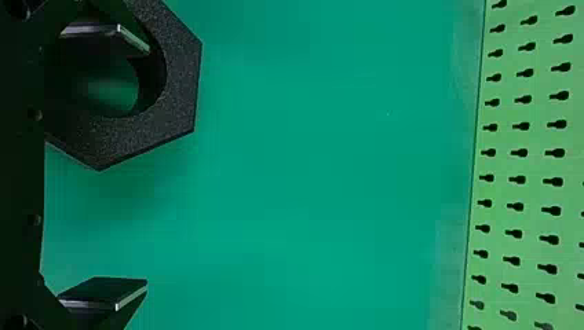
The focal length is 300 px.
Estimate the distance between the camera and pixel (537,256). Give it in centimeters.
=> About 51.7 cm.
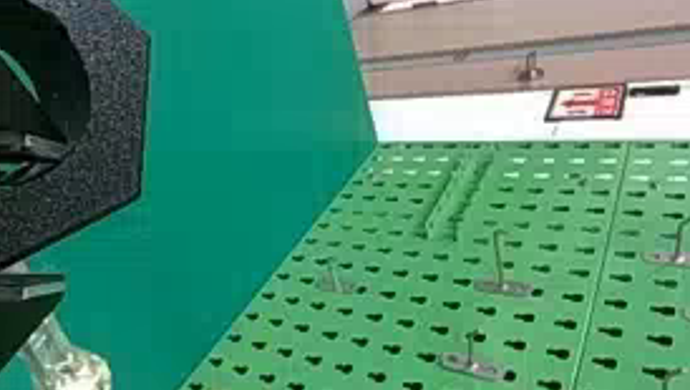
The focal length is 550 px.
Estimate the distance between the camera and pixel (590,18). Give it in centimeters.
=> About 184.8 cm.
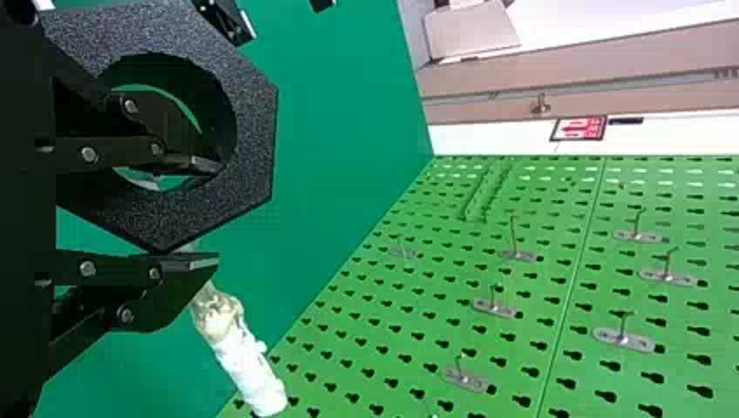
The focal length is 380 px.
Estimate the distance between the camera and the stand at (251,375). Give it in centimeters.
=> About 36.7 cm.
